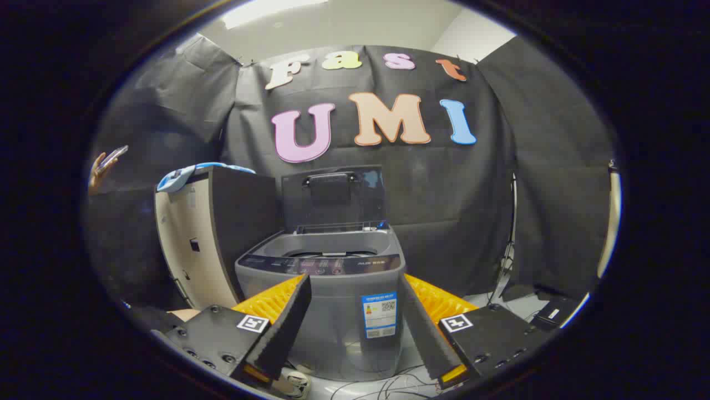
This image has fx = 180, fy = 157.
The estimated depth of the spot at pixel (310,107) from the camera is 70.8 cm.
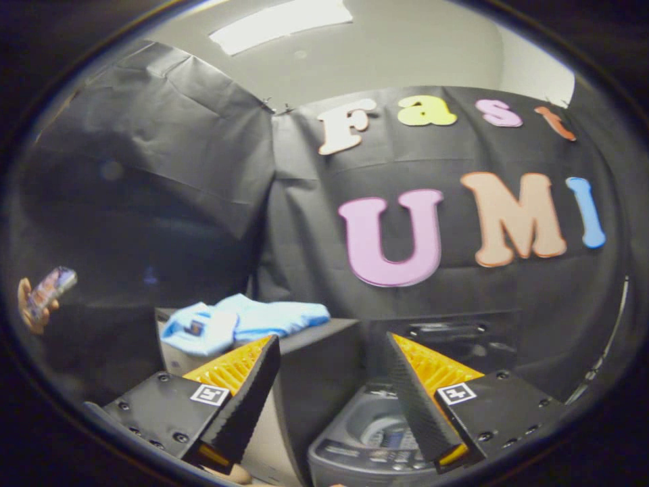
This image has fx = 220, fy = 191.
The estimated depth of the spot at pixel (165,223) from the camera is 46.5 cm.
